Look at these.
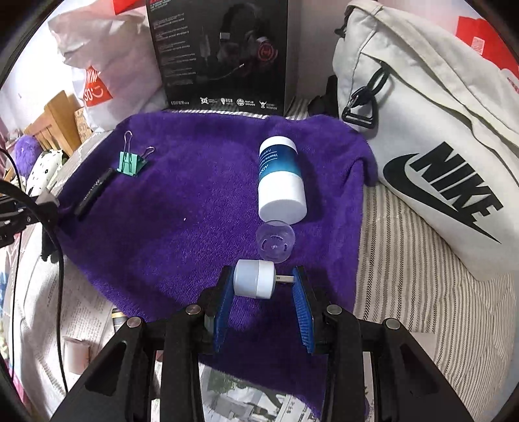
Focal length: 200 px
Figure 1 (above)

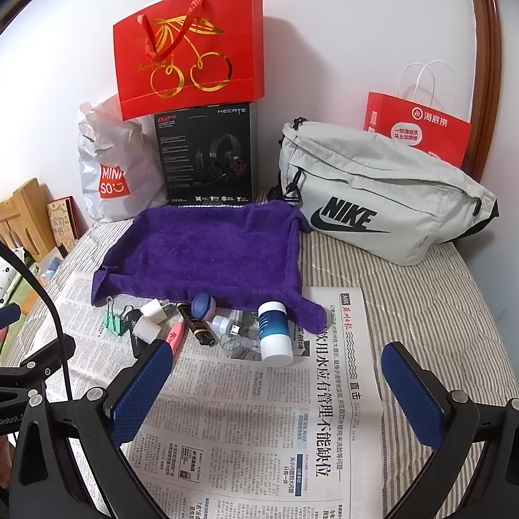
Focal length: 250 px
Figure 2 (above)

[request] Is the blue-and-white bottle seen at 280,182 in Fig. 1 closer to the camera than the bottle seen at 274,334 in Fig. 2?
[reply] Yes
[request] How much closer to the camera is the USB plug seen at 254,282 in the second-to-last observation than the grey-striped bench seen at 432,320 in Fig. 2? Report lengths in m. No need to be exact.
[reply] 0.21 meters
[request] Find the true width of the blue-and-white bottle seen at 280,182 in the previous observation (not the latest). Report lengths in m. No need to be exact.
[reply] ~0.03 meters
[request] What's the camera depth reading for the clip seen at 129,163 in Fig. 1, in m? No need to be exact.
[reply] ~0.19 meters
